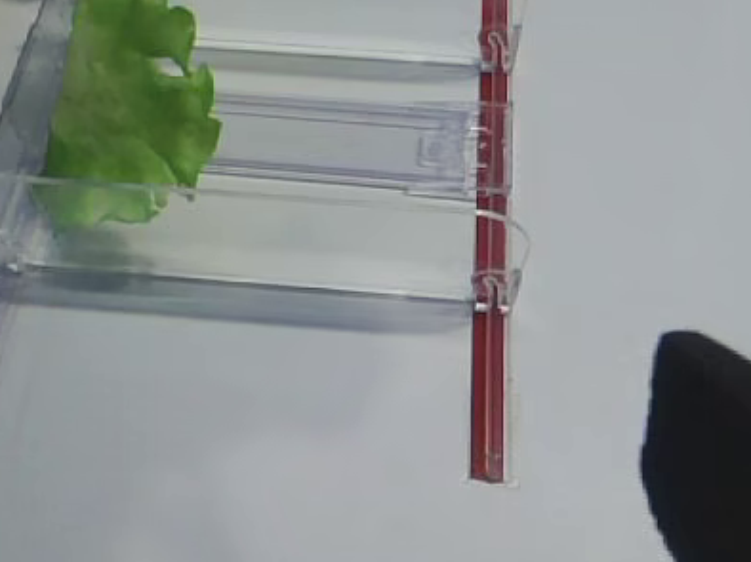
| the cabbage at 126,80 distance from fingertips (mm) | 179 |
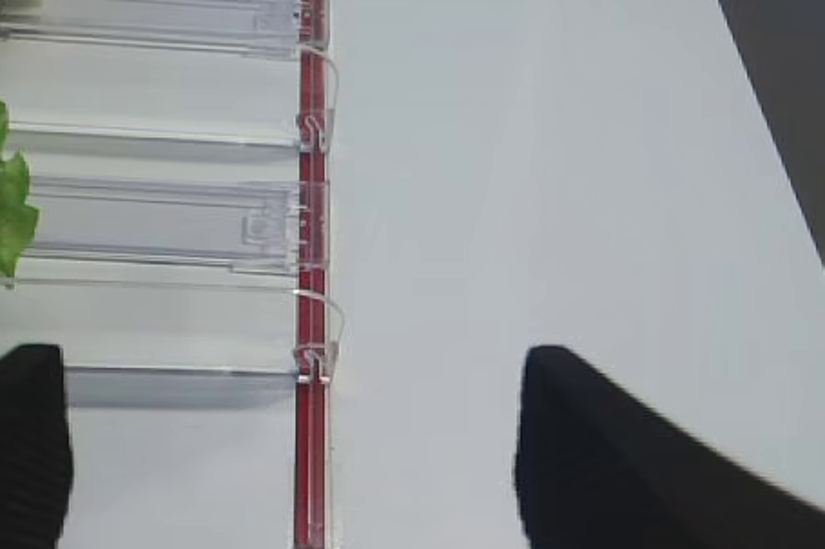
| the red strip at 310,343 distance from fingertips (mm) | 193 |
